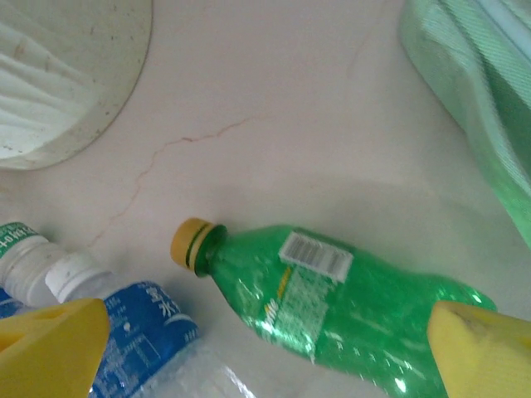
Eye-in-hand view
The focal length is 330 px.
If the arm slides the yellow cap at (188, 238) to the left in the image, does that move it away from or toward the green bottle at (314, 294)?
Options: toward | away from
away from
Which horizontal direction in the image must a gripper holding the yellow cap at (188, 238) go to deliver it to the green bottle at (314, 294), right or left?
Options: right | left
right
